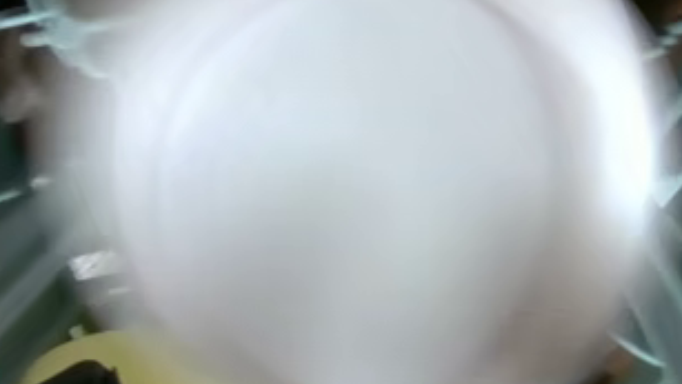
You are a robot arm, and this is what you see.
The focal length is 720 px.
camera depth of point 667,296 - 4.6 inches
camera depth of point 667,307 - 4.6 inches
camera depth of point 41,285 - 5.2 inches
